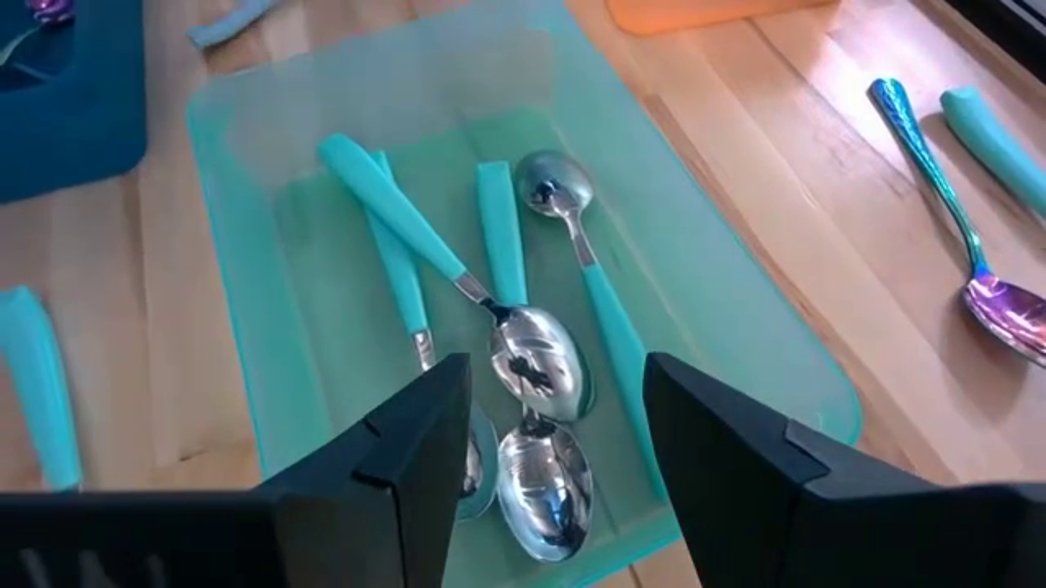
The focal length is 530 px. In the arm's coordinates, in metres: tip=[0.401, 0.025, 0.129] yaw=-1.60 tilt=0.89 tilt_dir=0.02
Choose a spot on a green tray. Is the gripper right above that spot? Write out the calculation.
Green tray: at (484, 84)
Going straight down, the gripper lands at: (567, 484)
Offset right in the picture: about -0.037 m
Offset up in the picture: about 0.222 m
Picture right, in the arm's axes = (cos(yaw), sin(yaw)) = (cos(-1.60), sin(-1.60)) = (-0.029, -1.000)
Picture up, in the arm's axes = (-sin(yaw), cos(yaw)) = (1.000, -0.029)
Move = offset right * picture right + offset up * picture up = -0.037 * (-0.029, -1.000) + 0.222 * (1.000, -0.029) = (0.223, 0.031) m
Target = tip + move = (0.401, 0.025) + (0.223, 0.031) = (0.624, 0.056) m
Length of the move = sqrt(0.223^2 + 0.031^2) = 0.225 m
Lined up (within 0.02 m)? 0.225 >= 0.02, so no
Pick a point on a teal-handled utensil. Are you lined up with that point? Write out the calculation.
Teal-handled utensil: at (974, 124)
Going straight down, the gripper lands at: (567, 484)
Offset right in the picture: about 0.240 m
Offset up in the picture: about 0.193 m
Picture right, in the arm's axes = (cos(yaw), sin(yaw)) = (cos(-1.60), sin(-1.60)) = (-0.029, -1.000)
Picture up, in the arm's axes = (-sin(yaw), cos(yaw)) = (1.000, -0.029)
Move = offset right * picture right + offset up * picture up = 0.240 * (-0.029, -1.000) + 0.193 * (1.000, -0.029) = (0.186, -0.246) m
Target = tip + move = (0.401, 0.025) + (0.186, -0.246) = (0.587, -0.221) m
Length of the move = sqrt(0.186^2 + (-0.246)^2) = 0.308 m
Lined up (within 0.02 m)? 0.308 >= 0.02, so no
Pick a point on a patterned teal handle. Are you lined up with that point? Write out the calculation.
Patterned teal handle: at (888, 90)
Going straight down, the gripper lands at: (567, 484)
Offset right in the picture: about 0.207 m
Offset up in the picture: about 0.229 m
Picture right, in the arm's axes = (cos(yaw), sin(yaw)) = (cos(-1.60), sin(-1.60)) = (-0.029, -1.000)
Picture up, in the arm's axes = (-sin(yaw), cos(yaw)) = (1.000, -0.029)
Move = offset right * picture right + offset up * picture up = 0.207 * (-0.029, -1.000) + 0.229 * (1.000, -0.029) = (0.223, -0.214) m
Target = tip + move = (0.401, 0.025) + (0.223, -0.214) = (0.624, -0.189) m
Length of the move = sqrt(0.223^2 + (-0.214)^2) = 0.309 m
Lined up (within 0.02 m)? 0.309 >= 0.02, so no
